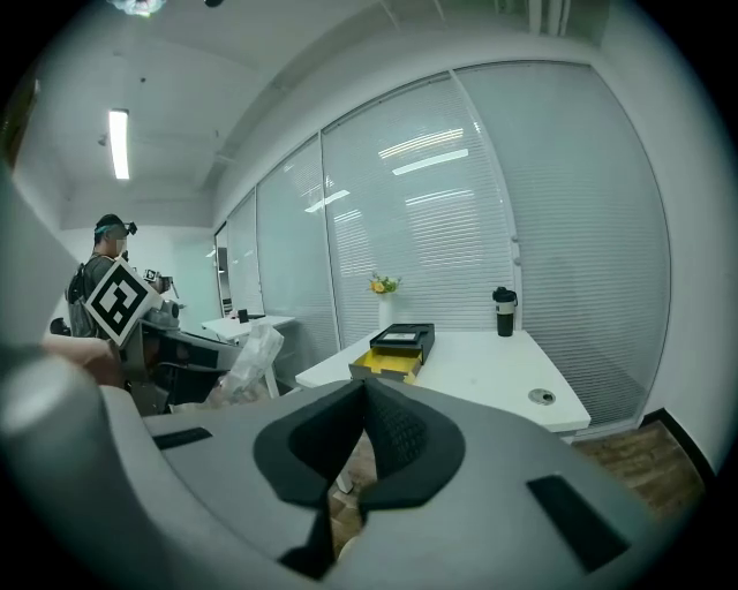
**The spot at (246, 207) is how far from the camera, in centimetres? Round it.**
About 183 centimetres from the camera.

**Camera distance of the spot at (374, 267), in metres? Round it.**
Its depth is about 1.04 metres.

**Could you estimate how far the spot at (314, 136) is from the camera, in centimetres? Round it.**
I'd say 118 centimetres.

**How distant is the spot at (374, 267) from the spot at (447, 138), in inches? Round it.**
It comes to 34 inches.

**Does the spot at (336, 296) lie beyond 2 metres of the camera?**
Nope

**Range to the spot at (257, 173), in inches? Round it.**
Maybe 65 inches.

